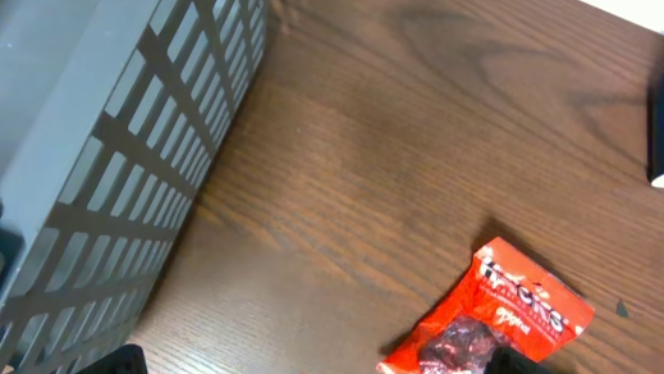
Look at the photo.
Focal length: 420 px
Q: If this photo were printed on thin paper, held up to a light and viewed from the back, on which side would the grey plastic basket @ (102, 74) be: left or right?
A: right
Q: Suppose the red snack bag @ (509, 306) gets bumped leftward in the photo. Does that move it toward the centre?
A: yes
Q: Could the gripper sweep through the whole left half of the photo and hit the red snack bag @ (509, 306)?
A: no
